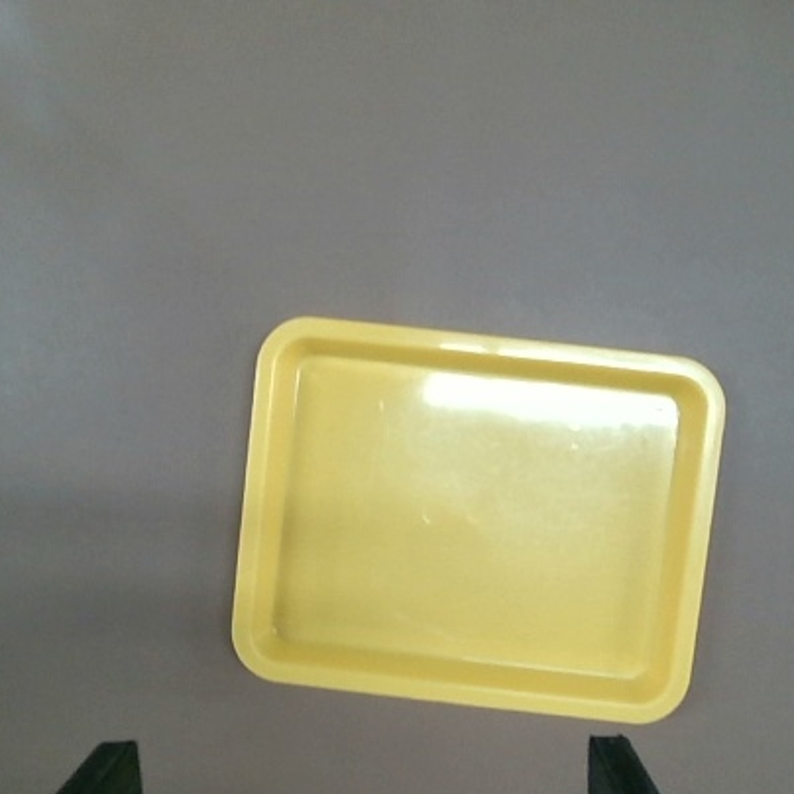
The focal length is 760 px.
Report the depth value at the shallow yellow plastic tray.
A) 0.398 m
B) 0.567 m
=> B) 0.567 m
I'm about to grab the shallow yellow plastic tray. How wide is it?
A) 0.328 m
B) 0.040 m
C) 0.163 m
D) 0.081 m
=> A) 0.328 m
